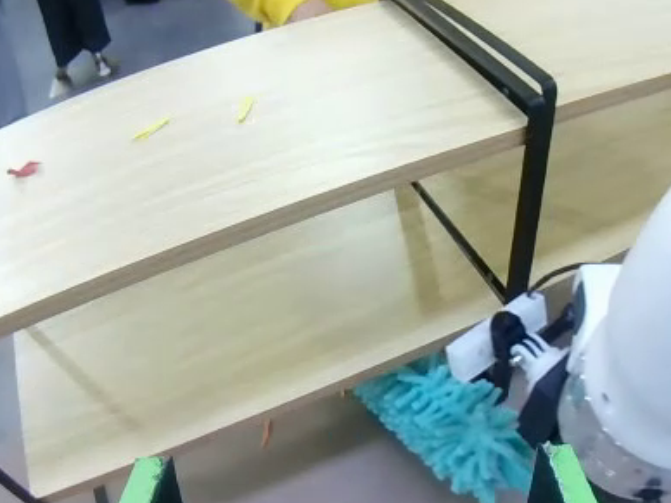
how far away is the point at (x=173, y=294) from the camera in this shot
I need it in cm.
approx. 53.6 cm

For the point at (x=201, y=334) and the point at (x=611, y=47), whose distance to the camera is larger?
the point at (x=201, y=334)

Would the point at (x=57, y=351) be farther from the viewpoint than the point at (x=9, y=375)?
nope

Measure the straight-line distance from the point at (x=9, y=375) to the point at (x=57, y=351). I need it in cm.
approx. 141.9 cm

